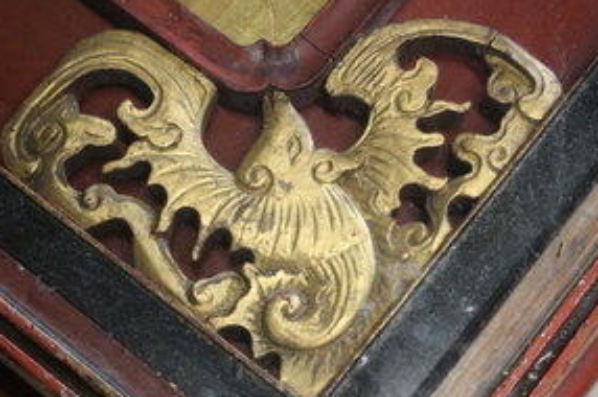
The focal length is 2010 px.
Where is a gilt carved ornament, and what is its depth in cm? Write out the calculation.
Pixel: (283, 182)
Edges: (19, 178), (496, 178)
Span in pixels = 496 - 19 = 477 px
True span ≈ 12.5 cm
Depth = focal length · true span / span in pixels = 2010 · 12.5 / 477 = 52.7 cm
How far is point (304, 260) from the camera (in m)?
0.52
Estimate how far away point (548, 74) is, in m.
0.54
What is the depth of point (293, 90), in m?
0.54
